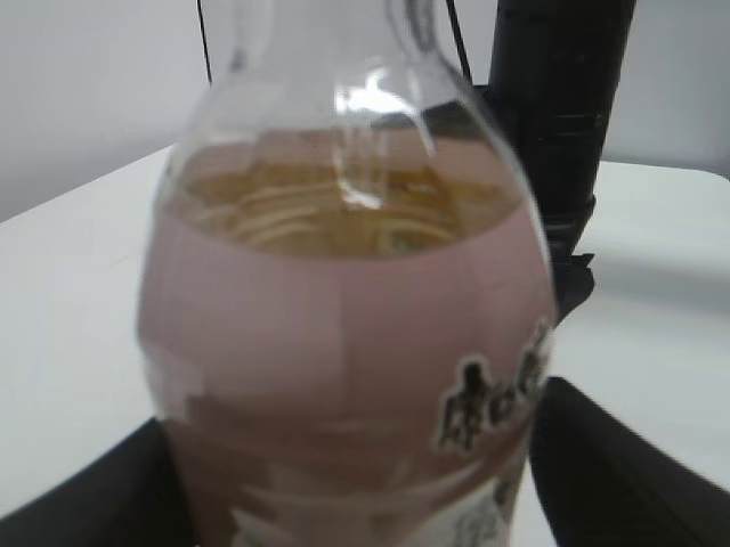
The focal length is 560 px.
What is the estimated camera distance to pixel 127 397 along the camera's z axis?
0.242m

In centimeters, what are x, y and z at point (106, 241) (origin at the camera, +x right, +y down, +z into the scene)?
(-17.0, -0.9, 37.2)

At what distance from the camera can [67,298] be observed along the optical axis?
311 mm

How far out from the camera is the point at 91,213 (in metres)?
0.410

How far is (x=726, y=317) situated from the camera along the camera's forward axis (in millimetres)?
291

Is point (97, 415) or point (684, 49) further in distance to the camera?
point (684, 49)

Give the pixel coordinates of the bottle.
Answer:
(343, 320)

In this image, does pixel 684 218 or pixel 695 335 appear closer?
pixel 695 335

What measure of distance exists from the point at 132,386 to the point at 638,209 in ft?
1.150

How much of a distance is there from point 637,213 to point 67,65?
0.479m

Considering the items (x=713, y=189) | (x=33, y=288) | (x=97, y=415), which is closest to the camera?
(x=97, y=415)

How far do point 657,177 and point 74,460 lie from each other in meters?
0.447

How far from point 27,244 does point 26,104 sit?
0.554 feet

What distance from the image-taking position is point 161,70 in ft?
1.883

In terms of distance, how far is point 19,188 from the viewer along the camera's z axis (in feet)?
1.575

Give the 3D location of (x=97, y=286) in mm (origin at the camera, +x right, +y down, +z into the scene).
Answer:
(-152, 18, 321)

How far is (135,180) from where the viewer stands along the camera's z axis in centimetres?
46.9

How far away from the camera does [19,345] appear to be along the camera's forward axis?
0.274m
